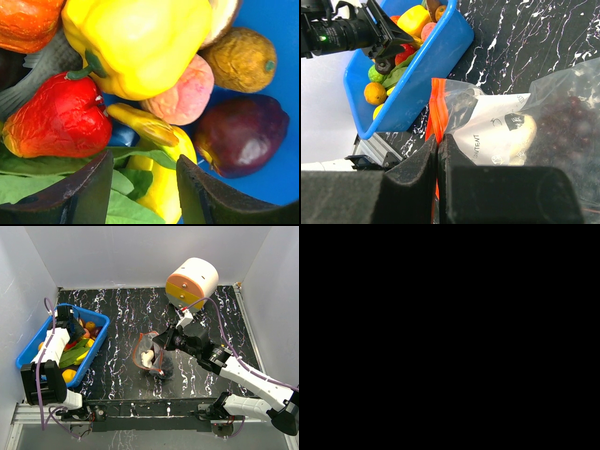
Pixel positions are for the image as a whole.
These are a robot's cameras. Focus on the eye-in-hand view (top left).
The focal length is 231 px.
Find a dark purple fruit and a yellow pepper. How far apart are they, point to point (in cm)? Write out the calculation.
Dark purple fruit: at (241, 133), depth ≈ 17.9 cm
Yellow pepper: at (138, 42), depth ≈ 11.8 cm
Gap in the image plane ≈ 9.2 cm
Depth gap = 17.9 − 11.8 = 6.1 cm
Distance = √(gap in the image plane² + depth gap²) = √(9.2² + 6.1²) = 11.0 cm
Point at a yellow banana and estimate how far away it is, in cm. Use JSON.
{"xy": [167, 186], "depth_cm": 19.3}
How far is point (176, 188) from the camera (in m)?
0.193
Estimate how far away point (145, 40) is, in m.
0.119
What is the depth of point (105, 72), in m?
0.140
